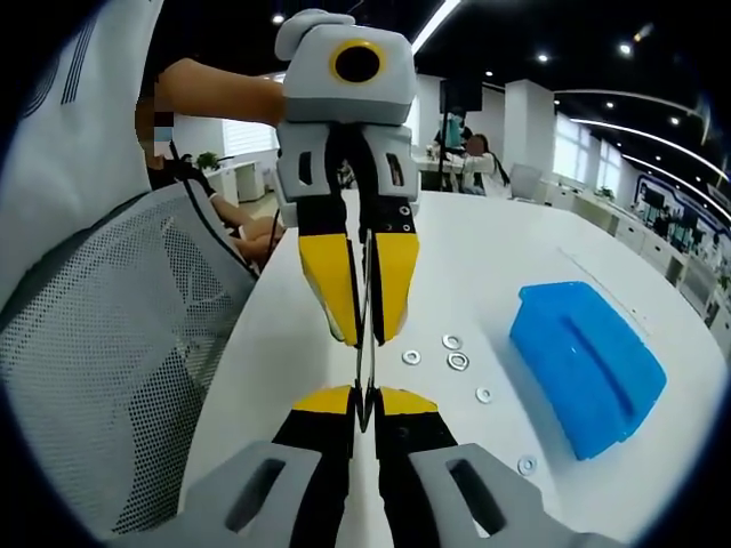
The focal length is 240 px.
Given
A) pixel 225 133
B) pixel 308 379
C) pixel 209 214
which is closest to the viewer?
pixel 308 379

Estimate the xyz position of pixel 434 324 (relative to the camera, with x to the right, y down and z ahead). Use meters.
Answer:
(0.065, 0.044, 0.228)

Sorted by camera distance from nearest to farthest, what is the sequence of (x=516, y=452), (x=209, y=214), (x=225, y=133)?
(x=516, y=452)
(x=209, y=214)
(x=225, y=133)

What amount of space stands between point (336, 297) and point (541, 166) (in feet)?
15.434

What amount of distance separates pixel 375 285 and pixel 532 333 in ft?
0.533

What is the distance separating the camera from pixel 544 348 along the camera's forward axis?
0.155m

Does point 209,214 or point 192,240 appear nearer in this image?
point 192,240

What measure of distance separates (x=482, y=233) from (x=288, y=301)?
396 millimetres

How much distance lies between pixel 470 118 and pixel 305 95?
15.885 feet

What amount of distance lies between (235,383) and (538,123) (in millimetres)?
4752

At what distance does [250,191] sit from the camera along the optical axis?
355.0cm

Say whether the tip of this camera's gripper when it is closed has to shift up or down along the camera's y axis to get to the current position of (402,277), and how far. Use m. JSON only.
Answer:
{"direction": "up", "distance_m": 0.062}

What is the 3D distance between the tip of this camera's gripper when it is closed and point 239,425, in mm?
103

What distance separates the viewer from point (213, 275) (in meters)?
0.231

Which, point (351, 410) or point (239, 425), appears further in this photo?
point (239, 425)

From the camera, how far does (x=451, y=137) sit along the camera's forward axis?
161.7 cm

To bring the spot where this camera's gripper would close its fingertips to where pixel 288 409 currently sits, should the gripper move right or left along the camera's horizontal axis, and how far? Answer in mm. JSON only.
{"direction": "left", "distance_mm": 60}

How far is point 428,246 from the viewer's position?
38.5 cm

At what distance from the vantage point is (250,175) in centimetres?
339.7

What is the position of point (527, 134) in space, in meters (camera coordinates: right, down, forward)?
(2.620, -2.397, 2.797)

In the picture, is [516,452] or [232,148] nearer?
[516,452]

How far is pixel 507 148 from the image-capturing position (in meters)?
3.366

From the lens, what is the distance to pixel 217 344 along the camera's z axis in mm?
214

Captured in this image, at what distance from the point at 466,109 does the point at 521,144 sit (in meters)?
2.567

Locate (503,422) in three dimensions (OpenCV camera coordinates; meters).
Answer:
(0.098, 0.105, 0.133)

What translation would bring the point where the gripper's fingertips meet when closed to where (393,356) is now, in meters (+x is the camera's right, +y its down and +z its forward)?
(0.017, 0.003, 0.068)

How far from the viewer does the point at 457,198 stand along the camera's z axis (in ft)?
2.381
